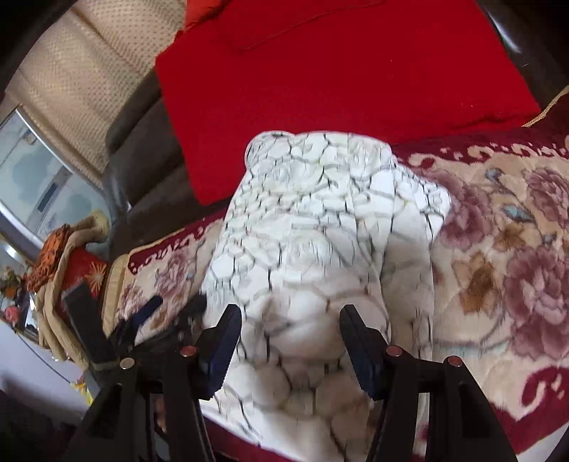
In this image, the depth of the surface at (134,293) is roughly 51.2 cm.
The z-distance from the camera to the surface at (172,302) is 36.8 cm.
The vector from the surface at (305,64) to the surface at (154,145) has a length of 46.8 cm.
